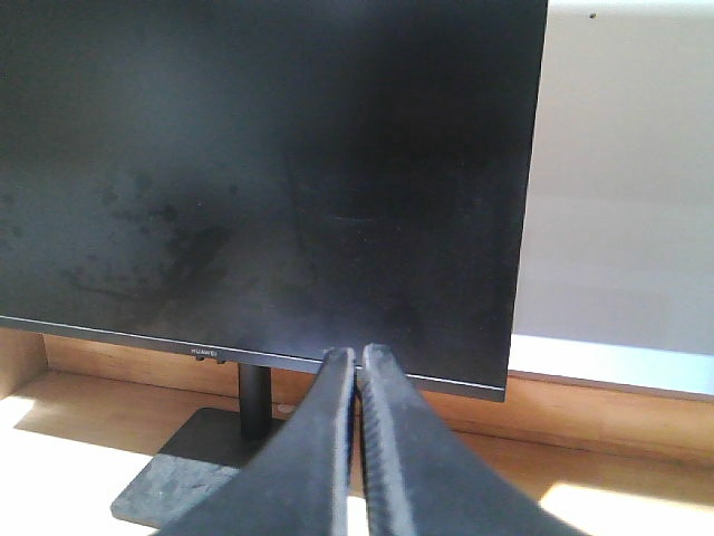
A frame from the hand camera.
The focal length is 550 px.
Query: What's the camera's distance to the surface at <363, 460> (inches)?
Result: Close to 4.4 in.
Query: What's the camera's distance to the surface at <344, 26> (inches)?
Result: Close to 15.9 in.
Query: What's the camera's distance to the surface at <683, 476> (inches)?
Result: Close to 23.2 in.
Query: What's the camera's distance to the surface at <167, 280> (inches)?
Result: Close to 20.2 in.
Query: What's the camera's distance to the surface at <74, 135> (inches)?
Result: Close to 19.5 in.
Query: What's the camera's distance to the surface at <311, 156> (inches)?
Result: Close to 17.4 in.
